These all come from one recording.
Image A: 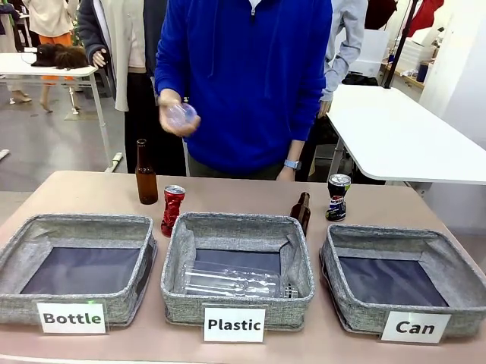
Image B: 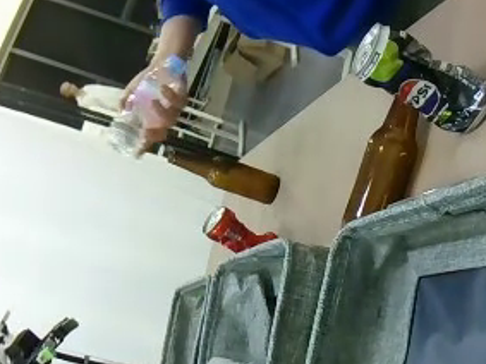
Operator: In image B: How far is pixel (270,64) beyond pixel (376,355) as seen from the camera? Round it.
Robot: Pixel (270,64) is 369 cm farther back.
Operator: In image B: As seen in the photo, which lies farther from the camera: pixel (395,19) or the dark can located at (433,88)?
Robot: The farther one is pixel (395,19).
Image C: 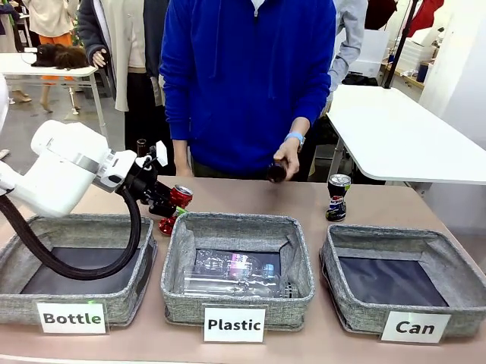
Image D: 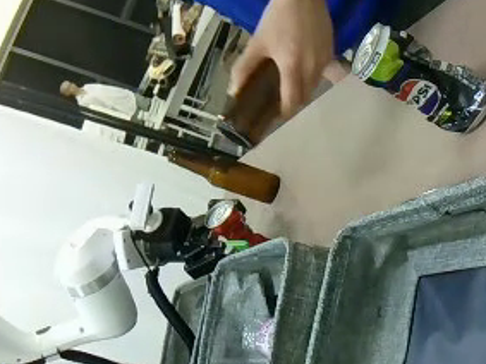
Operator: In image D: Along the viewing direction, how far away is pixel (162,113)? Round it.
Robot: 491 cm, roughly.
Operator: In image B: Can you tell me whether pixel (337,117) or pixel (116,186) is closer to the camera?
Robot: Looks like pixel (337,117).
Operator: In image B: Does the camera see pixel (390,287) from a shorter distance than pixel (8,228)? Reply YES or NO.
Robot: YES
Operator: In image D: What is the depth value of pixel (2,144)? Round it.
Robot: Somewhere near 227 cm.
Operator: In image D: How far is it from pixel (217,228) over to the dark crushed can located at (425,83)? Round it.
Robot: The distance is about 48 cm.
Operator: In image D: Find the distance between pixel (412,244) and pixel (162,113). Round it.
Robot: About 447 cm, straight-line.
